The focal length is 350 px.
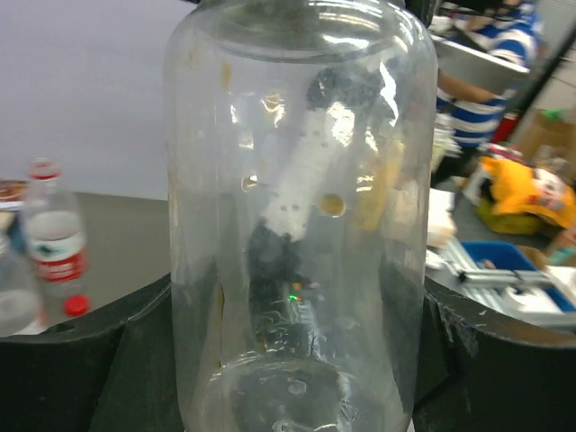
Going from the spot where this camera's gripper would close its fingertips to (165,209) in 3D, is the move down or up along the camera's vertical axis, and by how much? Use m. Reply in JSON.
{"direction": "up", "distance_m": 0.035}

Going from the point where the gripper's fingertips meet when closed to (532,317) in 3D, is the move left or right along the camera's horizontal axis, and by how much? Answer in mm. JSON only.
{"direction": "right", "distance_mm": 506}

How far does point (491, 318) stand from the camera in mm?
80

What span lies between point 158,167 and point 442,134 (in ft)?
2.637

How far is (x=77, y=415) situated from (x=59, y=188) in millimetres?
466

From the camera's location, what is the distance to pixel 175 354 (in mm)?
104

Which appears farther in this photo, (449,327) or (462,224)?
(462,224)

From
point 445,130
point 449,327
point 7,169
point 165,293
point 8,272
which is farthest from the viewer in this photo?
point 445,130

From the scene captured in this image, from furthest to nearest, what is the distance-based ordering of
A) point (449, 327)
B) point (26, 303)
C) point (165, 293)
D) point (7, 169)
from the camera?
point (7, 169) > point (26, 303) > point (165, 293) > point (449, 327)

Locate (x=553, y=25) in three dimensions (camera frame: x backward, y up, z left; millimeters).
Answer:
(-3065, 1680, -2299)

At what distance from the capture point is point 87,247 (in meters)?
0.622

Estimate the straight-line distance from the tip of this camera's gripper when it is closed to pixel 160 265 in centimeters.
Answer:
54.4

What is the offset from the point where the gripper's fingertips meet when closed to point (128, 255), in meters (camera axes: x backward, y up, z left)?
(-0.483, -0.051, 0.298)

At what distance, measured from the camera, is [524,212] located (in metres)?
2.519

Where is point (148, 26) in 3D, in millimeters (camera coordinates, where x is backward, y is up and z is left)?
(-607, 332, 251)

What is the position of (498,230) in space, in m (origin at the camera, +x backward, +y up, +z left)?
(-2.563, -0.105, -1.510)

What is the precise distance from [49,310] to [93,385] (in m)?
0.561

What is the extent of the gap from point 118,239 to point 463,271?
0.733 meters

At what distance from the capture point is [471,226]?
2529mm

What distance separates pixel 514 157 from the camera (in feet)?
9.682

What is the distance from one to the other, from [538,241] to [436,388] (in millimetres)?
3063

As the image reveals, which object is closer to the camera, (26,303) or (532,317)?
(26,303)

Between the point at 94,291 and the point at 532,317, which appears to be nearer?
the point at 94,291

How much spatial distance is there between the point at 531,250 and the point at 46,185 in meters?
2.521

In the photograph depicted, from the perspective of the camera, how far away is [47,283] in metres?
0.507

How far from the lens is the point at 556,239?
229.1 centimetres

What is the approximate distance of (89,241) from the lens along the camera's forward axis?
2.080 feet
